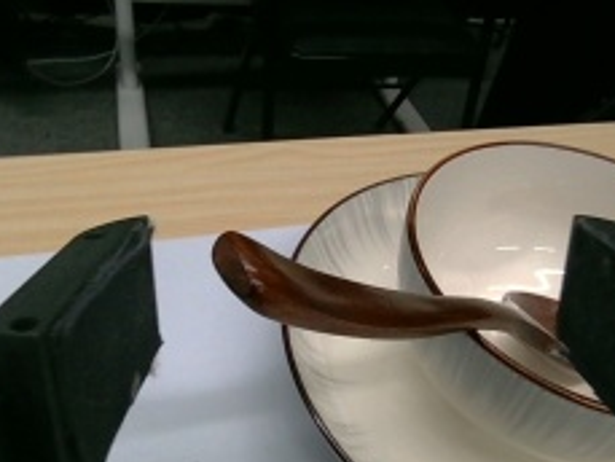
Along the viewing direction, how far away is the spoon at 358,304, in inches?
4.1 in

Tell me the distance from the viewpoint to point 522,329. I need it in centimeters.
15.5 cm

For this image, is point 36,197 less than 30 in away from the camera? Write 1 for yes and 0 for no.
1

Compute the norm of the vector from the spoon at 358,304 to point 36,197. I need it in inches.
9.8 in

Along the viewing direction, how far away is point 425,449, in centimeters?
18.9 cm

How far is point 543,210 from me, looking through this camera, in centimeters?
21.6 cm

